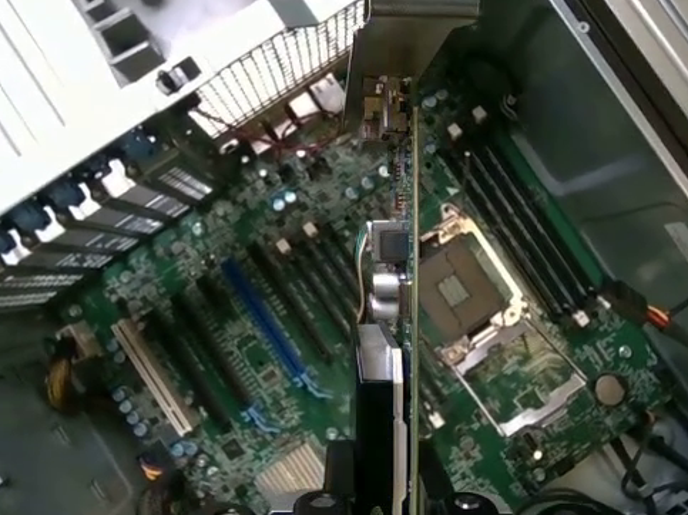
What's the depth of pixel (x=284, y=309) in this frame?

about 0.378 m

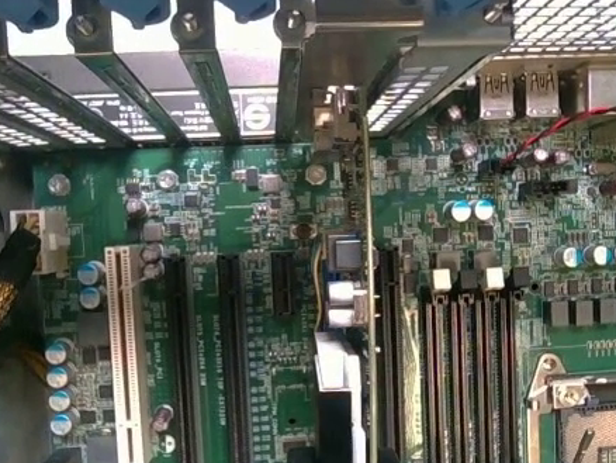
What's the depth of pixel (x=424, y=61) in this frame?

about 0.125 m

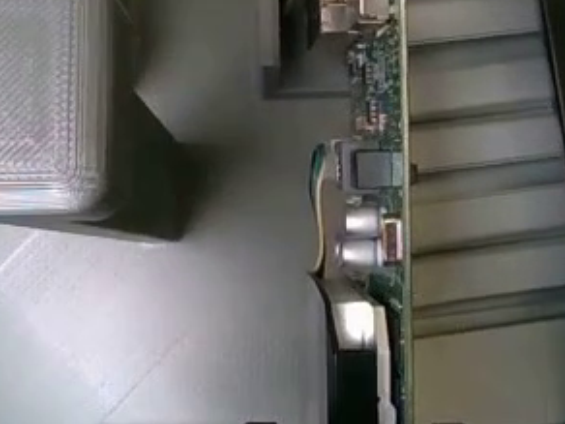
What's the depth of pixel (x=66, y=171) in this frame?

about 0.084 m

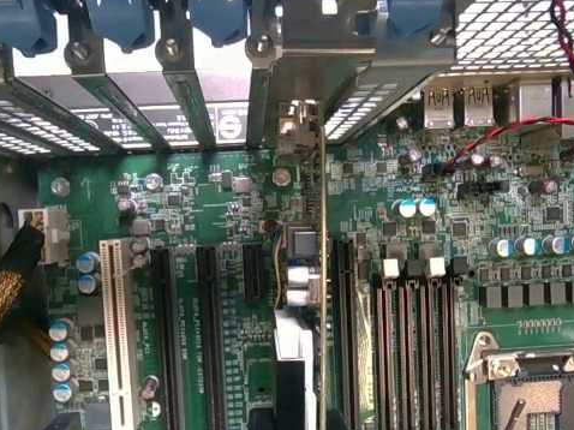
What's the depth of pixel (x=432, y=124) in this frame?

about 0.212 m

